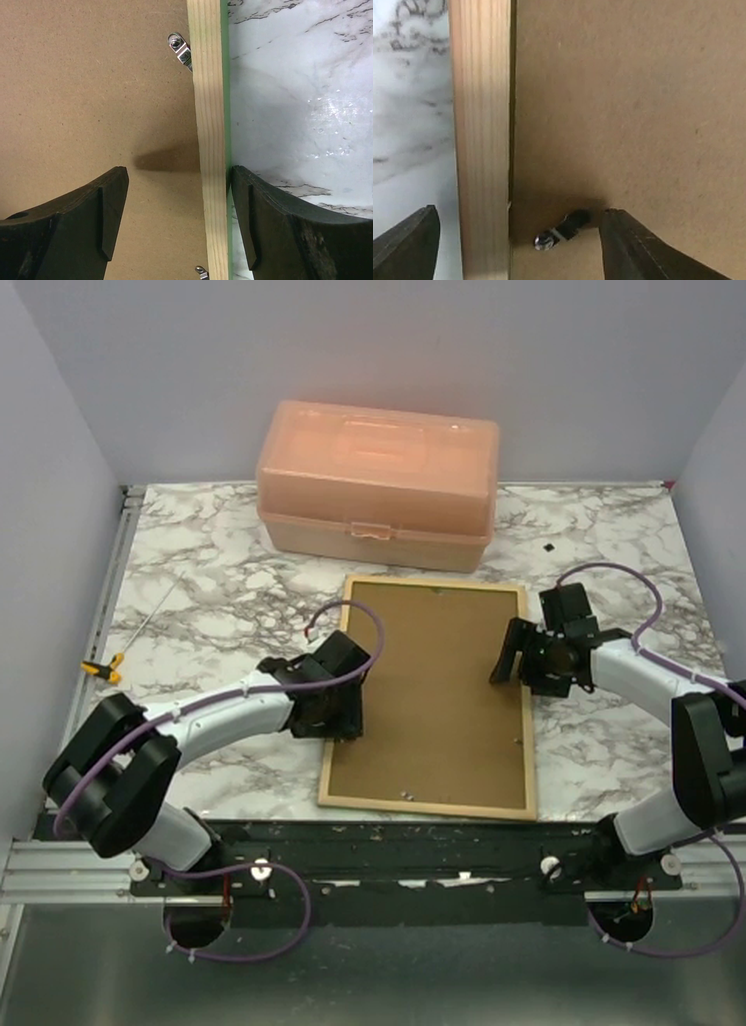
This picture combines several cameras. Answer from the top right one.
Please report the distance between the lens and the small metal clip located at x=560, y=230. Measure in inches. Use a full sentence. From where the picture was taken, the small metal clip located at x=560, y=230 is about 6.4 inches away.
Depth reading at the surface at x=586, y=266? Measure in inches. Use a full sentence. The depth at the surface at x=586, y=266 is 6.9 inches.
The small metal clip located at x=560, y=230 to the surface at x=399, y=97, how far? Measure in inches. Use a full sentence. The real-world distance between the small metal clip located at x=560, y=230 and the surface at x=399, y=97 is approximately 2.8 inches.
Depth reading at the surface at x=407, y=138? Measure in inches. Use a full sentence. The surface at x=407, y=138 is at a depth of 5.6 inches.
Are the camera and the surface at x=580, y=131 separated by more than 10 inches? No.
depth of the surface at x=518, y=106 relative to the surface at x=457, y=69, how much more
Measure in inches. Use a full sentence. The depth of the surface at x=518, y=106 exceeds that of the surface at x=457, y=69 by 0.8 inches.
